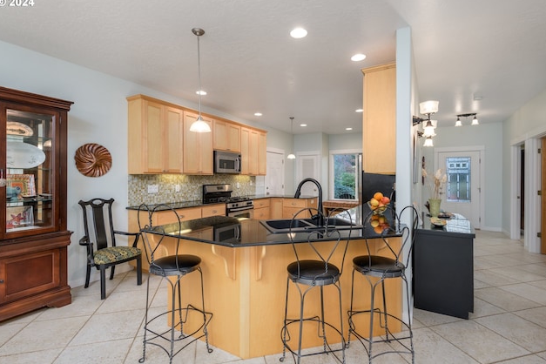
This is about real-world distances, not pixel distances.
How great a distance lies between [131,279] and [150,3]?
309 cm

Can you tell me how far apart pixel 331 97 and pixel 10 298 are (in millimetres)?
4506

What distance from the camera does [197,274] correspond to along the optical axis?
88.4 inches

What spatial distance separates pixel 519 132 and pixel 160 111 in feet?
21.1

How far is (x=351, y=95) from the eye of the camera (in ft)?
14.3

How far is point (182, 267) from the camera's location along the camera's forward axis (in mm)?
1872

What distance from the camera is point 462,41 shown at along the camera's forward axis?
2.69 meters

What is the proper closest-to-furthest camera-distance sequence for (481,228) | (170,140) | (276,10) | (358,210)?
(276,10)
(358,210)
(170,140)
(481,228)

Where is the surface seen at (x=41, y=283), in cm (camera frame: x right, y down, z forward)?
(-219, 96, 267)

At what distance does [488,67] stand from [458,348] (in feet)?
10.2

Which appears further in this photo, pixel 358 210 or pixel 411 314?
pixel 358 210

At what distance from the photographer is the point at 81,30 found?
2506 mm

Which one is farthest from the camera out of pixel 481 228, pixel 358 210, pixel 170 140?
pixel 481 228

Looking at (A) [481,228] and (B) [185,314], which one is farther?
(A) [481,228]

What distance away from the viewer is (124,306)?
2832mm

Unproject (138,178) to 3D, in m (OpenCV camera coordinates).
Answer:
(-1.93, -0.06, 4.02)

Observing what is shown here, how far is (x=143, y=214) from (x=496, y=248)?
595cm

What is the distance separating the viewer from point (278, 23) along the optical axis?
7.85 ft

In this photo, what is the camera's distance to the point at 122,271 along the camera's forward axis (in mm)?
3838

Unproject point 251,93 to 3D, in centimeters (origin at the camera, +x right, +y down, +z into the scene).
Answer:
(-34, -137, 435)

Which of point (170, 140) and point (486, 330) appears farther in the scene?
point (170, 140)

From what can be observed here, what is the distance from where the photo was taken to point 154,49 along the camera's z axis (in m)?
2.86

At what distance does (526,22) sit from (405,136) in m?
1.39
